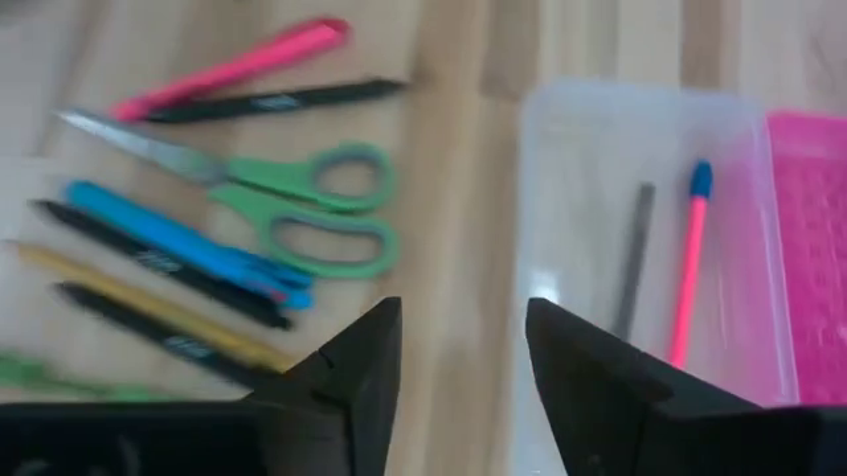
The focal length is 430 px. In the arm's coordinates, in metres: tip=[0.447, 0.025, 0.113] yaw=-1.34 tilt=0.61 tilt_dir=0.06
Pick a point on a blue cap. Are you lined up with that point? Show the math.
Blue cap: at (702, 180)
Spot straight below the gripper: (417, 332)
Error right in the picture ≈ 0.164 m
Error up in the picture ≈ 0.085 m
Picture right, in the arm's axes = (cos(yaw), sin(yaw)) = (cos(-1.34), sin(-1.34)) = (0.229, -0.973)
Picture up, in the arm's axes = (-sin(yaw), cos(yaw)) = (0.973, 0.229)
Move = error right × picture right + error up × picture up = 0.164 × (0.229, -0.973) + 0.085 × (0.973, 0.229) = (0.120, -0.140) m
Target = tip + move = (0.447, 0.025) + (0.120, -0.140) = (0.567, -0.115) m
Distance to move = √(0.120² + (-0.140)²) = 0.184 m
Lined up (within 0.02 m)? 0.184 ≥ 0.02, so no
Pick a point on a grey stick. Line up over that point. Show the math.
Grey stick: at (630, 265)
Spot straight below the gripper: (417, 332)
Error right in the picture ≈ 0.122 m
Error up in the picture ≈ 0.037 m
Picture right, in the arm's axes = (cos(yaw), sin(yaw)) = (cos(-1.34), sin(-1.34)) = (0.229, -0.973)
Picture up, in the arm's axes = (-sin(yaw), cos(yaw)) = (0.973, 0.229)
Move = error right × picture right + error up × picture up = 0.122 × (0.229, -0.973) + 0.037 × (0.973, 0.229) = (0.064, -0.110) m
Target = tip + move = (0.447, 0.025) + (0.064, -0.110) = (0.511, -0.085) m
Distance to move = √(0.064² + (-0.110)²) = 0.127 m
Already lined up (within 0.02 m)? 0.127 ≥ 0.02, so no
